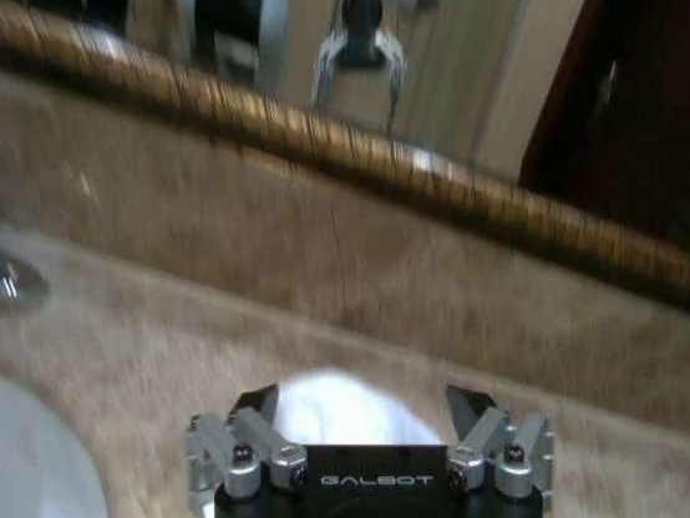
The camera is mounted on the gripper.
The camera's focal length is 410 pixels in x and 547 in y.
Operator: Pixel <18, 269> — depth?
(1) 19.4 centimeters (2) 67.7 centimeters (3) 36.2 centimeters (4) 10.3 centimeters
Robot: (3) 36.2 centimeters
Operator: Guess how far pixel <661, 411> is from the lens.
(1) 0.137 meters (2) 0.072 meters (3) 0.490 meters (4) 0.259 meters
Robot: (3) 0.490 meters
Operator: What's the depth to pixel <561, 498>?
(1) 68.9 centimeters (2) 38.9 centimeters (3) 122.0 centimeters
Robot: (2) 38.9 centimeters
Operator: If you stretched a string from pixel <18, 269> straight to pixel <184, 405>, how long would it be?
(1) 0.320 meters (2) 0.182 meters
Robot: (2) 0.182 meters
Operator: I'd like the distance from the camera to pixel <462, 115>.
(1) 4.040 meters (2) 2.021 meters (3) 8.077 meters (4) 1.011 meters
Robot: (2) 2.021 meters
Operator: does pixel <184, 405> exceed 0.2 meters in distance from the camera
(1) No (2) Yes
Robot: (2) Yes
